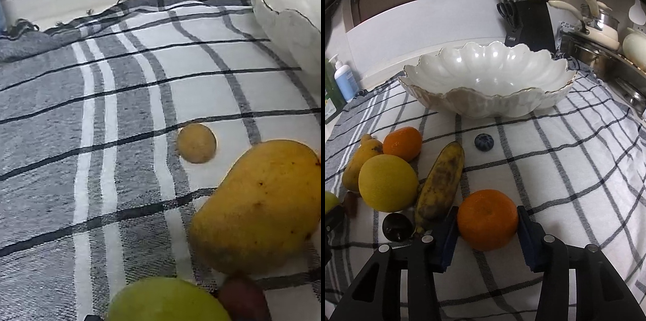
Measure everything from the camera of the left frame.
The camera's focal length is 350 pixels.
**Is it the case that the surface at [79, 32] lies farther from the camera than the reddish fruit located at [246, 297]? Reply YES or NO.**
YES.

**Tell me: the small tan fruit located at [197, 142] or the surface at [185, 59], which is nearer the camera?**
The nearer to the camera, of the small tan fruit located at [197, 142] and the surface at [185, 59], is the small tan fruit located at [197, 142].

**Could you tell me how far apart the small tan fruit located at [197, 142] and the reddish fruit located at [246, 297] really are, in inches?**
Going straight from the small tan fruit located at [197, 142] to the reddish fruit located at [246, 297] covers 3.7 in.

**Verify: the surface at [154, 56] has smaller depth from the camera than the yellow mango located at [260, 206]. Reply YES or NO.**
NO.

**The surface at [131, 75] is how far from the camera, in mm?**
In camera coordinates, the surface at [131, 75] has a depth of 285 mm.

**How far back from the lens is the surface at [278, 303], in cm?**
Measured from the camera, the surface at [278, 303] is 13.7 cm away.

